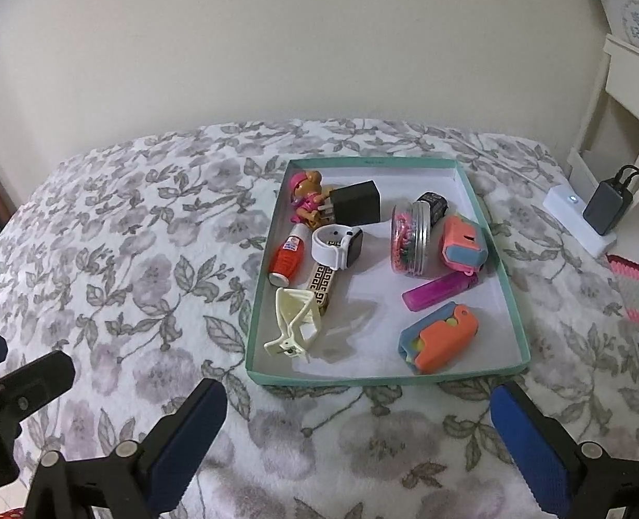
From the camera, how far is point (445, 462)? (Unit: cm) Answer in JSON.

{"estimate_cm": 19.4}

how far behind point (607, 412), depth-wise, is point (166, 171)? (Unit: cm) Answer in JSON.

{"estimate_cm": 33.3}

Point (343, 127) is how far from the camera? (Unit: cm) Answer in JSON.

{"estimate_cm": 53.9}

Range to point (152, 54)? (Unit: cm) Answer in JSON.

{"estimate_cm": 52.7}

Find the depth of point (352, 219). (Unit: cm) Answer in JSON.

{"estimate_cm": 35.5}

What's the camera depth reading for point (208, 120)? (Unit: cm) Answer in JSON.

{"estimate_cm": 63.1}

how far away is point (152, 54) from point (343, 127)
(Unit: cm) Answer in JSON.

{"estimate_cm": 47.1}

